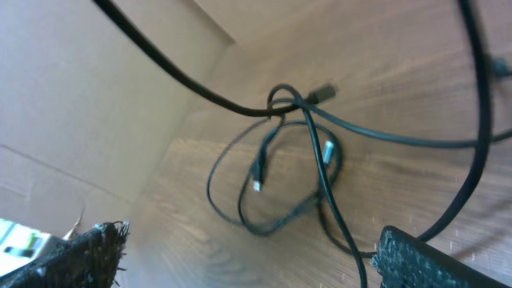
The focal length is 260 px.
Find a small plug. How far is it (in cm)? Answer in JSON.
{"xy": [322, 93], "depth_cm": 37.3}
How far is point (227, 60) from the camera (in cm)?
83.6
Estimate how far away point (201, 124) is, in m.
0.706
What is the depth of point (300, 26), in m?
0.553
